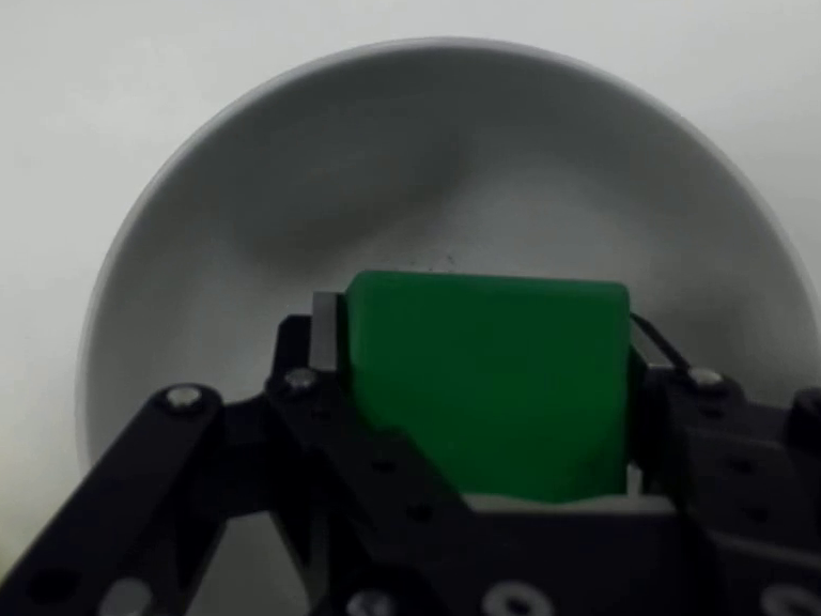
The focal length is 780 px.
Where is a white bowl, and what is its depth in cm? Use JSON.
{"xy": [447, 153], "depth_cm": 19.6}
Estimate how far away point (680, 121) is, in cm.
15.2
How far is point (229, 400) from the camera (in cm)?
21.3
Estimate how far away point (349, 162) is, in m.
0.200
